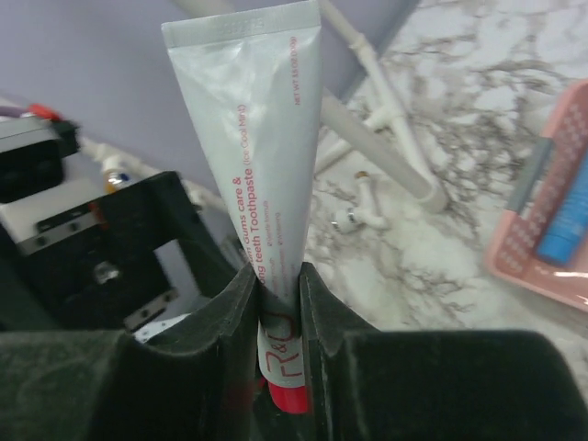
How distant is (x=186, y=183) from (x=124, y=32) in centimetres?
26.1

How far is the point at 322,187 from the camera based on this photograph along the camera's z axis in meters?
0.663

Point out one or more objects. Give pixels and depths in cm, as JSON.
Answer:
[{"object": "tube", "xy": [265, 156], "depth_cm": 11.7}]

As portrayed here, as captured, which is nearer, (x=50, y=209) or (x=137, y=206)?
(x=50, y=209)

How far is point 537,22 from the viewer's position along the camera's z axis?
1.593ft

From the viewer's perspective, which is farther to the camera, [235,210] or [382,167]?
[382,167]

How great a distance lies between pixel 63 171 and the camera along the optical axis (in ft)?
0.758

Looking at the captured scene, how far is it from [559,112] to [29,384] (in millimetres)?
436

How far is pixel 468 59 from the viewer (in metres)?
0.541

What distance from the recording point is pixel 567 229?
35.1 cm

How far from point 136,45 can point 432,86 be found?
1.537 ft

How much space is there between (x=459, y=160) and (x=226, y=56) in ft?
1.491

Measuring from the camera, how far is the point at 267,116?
11.3 cm

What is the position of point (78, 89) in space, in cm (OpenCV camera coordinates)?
(-33.7, -20.6, 54.9)

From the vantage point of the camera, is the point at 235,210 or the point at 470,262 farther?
the point at 470,262

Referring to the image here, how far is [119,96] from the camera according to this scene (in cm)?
58.0

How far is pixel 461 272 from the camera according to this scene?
437 millimetres

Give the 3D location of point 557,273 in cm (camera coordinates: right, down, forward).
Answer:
(26.8, 5.2, 36.6)
